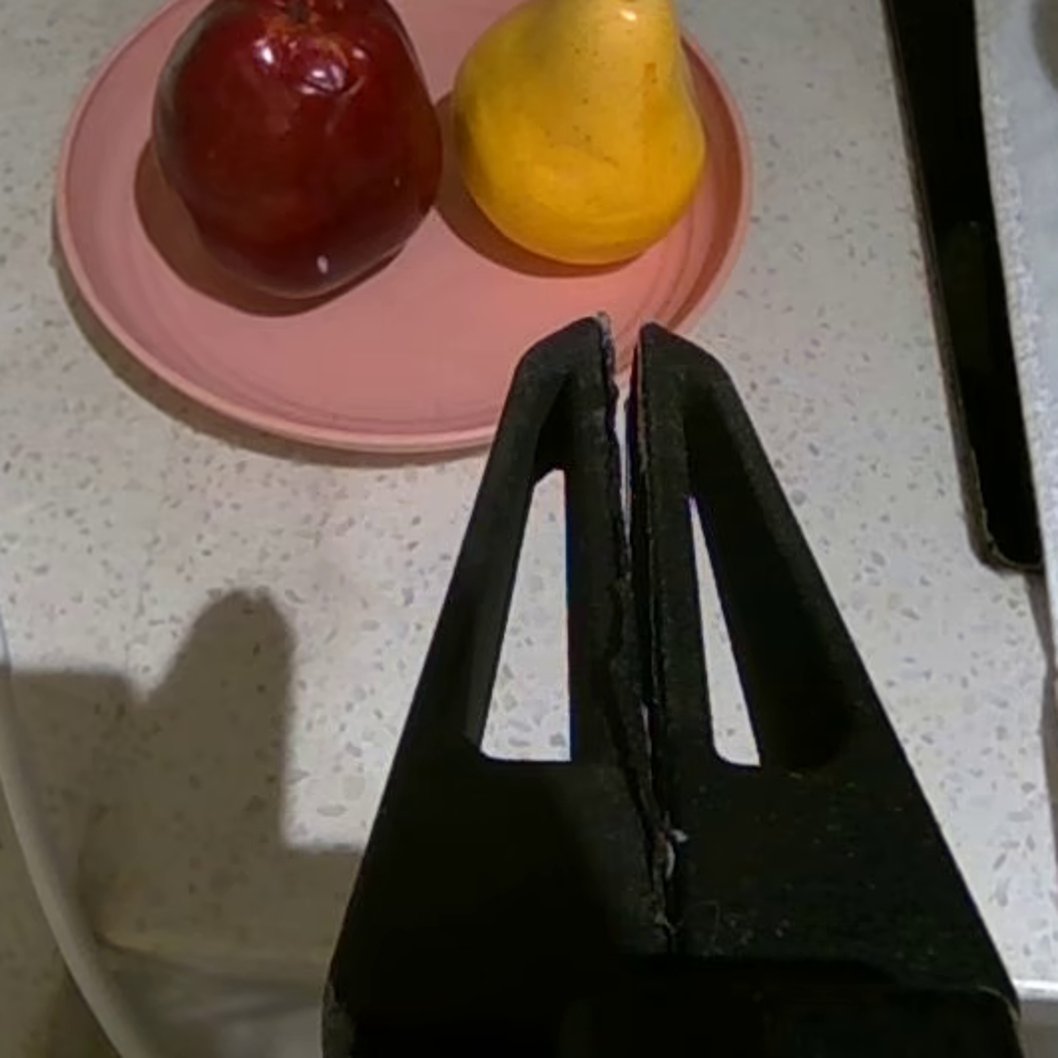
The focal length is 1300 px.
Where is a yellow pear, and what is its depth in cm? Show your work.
Pixel: (578, 110)
Edge pixels: (457, 121), (693, 98)
Span in pixels = √((693 − 457)² + (121 − 98)²) = 237 px
Actual span ≈ 6.3 cm
Depth = focal length × actual span ÷ span in pixels = 1300 × 6.3 ÷ 237 = 34.6 cm
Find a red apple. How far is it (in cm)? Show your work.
Pixel: (293, 130)
Edge pixels: (179, 196), (412, 54)
Span in pixels = √((412 − 179)² + (196 − 54)²) = 273 px
Actual span ≈ 7.0 cm
Depth = focal length × actual span ÷ span in pixels = 1300 × 7.0 ÷ 273 = 33.3 cm
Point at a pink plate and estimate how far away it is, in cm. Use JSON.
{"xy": [365, 369], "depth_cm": 36.1}
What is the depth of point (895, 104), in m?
0.418
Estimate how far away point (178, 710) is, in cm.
31.5
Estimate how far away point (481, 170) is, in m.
0.358
